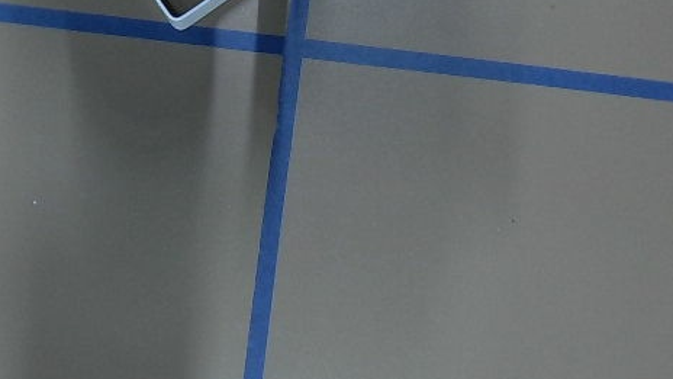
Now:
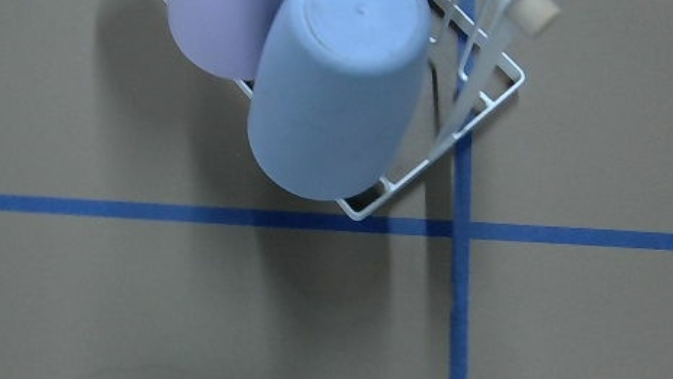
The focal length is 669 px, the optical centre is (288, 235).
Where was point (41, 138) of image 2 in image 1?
out of view
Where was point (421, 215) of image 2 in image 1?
[251, 28]
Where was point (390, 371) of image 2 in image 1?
[204, 195]
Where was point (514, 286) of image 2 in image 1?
[344, 112]
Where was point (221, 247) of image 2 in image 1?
[27, 51]
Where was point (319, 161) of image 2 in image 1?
out of view
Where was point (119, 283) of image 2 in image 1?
out of view
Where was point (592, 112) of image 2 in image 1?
out of view
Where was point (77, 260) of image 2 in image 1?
out of view
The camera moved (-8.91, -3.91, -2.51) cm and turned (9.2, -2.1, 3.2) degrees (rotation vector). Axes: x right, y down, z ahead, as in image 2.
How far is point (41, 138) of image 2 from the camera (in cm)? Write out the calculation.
In image 1: out of view, so can't triangulate
Depth ~ 41.1 cm
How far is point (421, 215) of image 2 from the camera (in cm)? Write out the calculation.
In image 1: (251, 28)
Lens distortion: small
Corrected for the turn = (251, 28) rotated by (-9.2, 2.1, -3.2) degrees = (268, 143)
Disparity in x = 268 - 421 = -153 px
Pixels from centre = 268 - 288 = -20 px
Depth = (focal length * move right - pixels from centre * move ahead) / disparity = (669 * (-8.91) - (-20) * (-2.51)) / (-153) = (-5960.79 - 50.2) / (-153) = -6010.99 / (-153) = 39.3 cm
